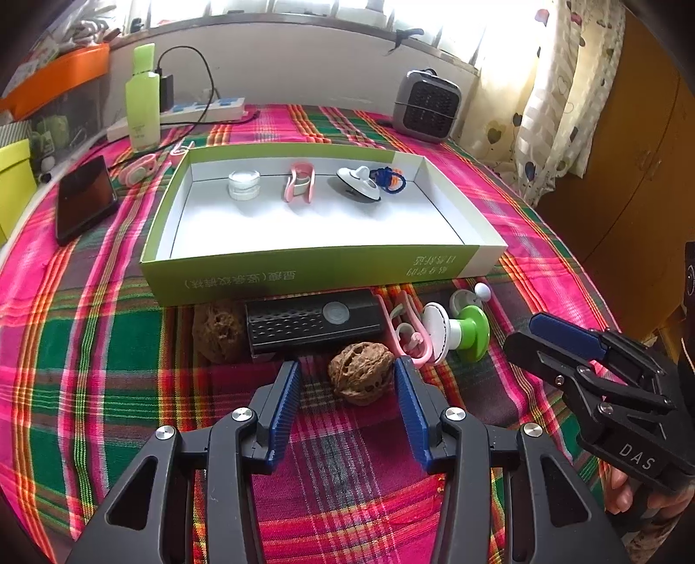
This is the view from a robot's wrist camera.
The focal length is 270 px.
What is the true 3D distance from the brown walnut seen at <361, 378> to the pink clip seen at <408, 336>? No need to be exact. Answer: roughly 4 centimeters
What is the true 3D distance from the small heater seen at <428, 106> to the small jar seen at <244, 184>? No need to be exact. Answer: roughly 38 centimeters
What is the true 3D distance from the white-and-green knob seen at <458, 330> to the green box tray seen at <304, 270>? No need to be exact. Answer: roughly 9 centimeters
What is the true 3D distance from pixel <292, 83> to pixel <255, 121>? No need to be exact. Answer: roughly 23 centimeters
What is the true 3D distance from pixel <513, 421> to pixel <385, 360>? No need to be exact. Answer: roughly 10 centimeters
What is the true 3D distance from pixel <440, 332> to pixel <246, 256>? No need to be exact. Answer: roughly 10 centimeters
